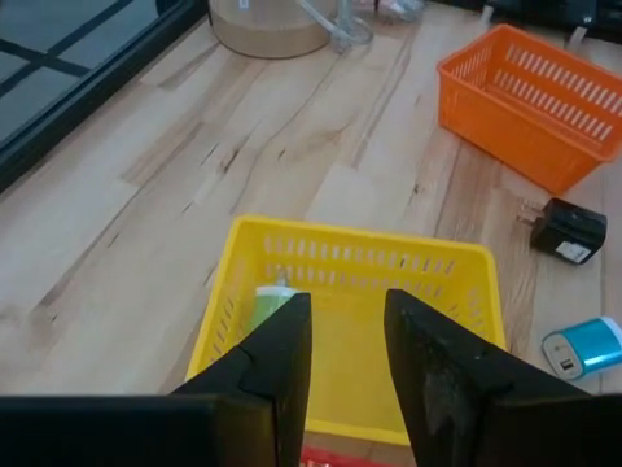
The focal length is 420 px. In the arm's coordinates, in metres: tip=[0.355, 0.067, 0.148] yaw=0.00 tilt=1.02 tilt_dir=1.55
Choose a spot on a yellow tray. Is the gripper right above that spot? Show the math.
Yellow tray: pixel (342, 265)
Spot straight below the gripper: (331, 419)
Error right in the image ≈ 0.011 m
Error up in the image ≈ 0.100 m
Image right, in the arm's axes = (cos(yaw), sin(yaw)) = (cos(0.00), sin(0.00)) = (1.000, 0.000)
Image up, in the arm's axes = (-sin(yaw), cos(yaw)) = (0.000, 1.000)
Move = error right · image right + error up · image up = 0.011 · (1.000, 0.000) + 0.100 · (0.000, 1.000) = (0.011, 0.100) m
Goal = tip + move = (0.355, 0.067) + (0.011, 0.100) = (0.366, 0.167) m
Distance to move = √(0.011² + 0.100²) = 0.101 m
Lined up (within 0.02 m)? 0.101 ≥ 0.02, so no
